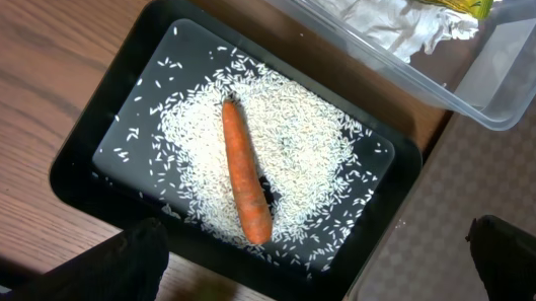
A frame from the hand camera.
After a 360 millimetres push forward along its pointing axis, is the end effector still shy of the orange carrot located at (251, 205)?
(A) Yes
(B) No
(B) No
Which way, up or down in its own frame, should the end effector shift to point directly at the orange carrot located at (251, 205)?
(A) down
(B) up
(A) down
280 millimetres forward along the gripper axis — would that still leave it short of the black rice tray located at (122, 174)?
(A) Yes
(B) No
(B) No
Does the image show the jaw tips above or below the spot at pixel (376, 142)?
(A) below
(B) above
(A) below
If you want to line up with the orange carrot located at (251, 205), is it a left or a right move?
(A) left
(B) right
(A) left
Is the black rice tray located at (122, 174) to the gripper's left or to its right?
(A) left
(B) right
(A) left
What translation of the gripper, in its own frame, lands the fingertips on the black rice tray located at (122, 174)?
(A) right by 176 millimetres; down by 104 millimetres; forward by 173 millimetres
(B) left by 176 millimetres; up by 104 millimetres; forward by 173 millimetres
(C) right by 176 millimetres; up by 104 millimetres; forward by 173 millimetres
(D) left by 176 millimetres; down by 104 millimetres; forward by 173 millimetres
(D) left by 176 millimetres; down by 104 millimetres; forward by 173 millimetres
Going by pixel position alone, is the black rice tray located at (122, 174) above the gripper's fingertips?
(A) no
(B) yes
(B) yes
